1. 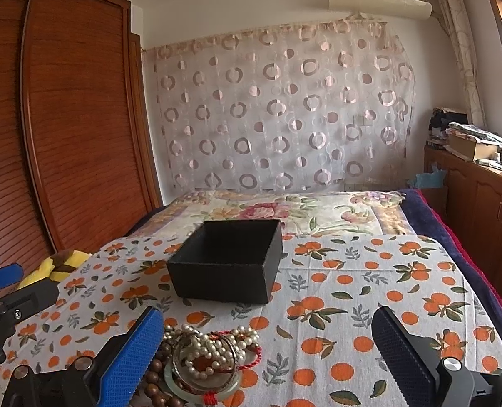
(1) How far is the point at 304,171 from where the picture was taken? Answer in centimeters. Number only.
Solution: 218
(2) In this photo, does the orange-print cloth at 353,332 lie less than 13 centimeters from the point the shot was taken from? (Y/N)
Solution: N
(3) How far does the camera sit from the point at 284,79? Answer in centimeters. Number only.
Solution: 194
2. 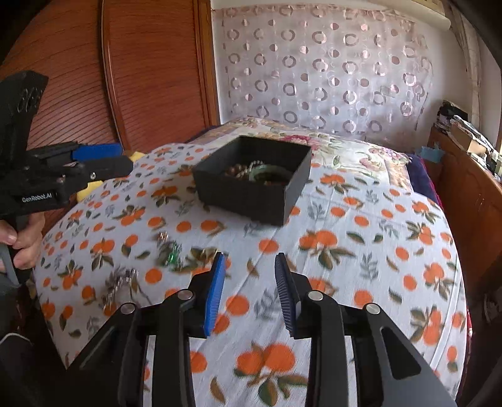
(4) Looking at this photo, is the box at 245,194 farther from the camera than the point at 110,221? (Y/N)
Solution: N
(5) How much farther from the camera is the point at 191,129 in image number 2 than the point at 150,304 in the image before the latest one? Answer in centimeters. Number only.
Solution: 89
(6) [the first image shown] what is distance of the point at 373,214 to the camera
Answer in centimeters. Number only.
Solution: 112
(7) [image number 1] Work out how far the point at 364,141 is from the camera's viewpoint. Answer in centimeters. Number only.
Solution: 196
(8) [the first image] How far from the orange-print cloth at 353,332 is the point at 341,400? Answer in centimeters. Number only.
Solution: 8
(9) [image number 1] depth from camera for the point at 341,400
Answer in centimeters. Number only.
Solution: 15
